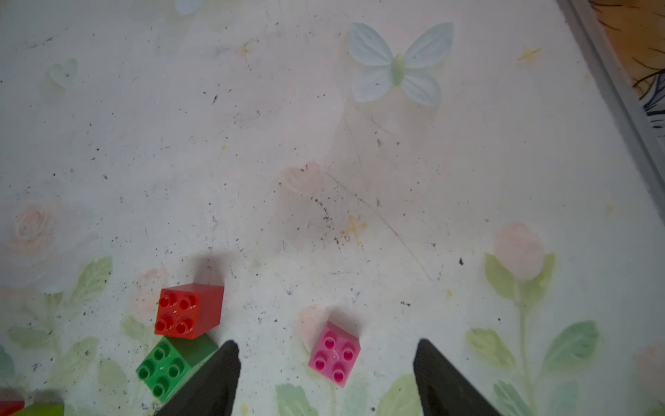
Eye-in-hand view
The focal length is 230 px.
[request] Estimate the distance from the camera to pixel (381, 238). (Unit: cm) Leave out the unit.
[reply] 21.1
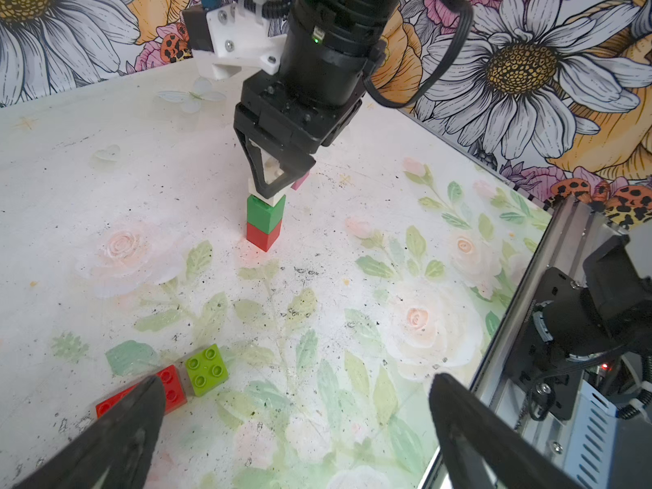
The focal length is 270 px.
[request] Estimate the distance from the camera to pixel (620, 183). (Unit: cm) Leave out the unit.
[reply] 51.3
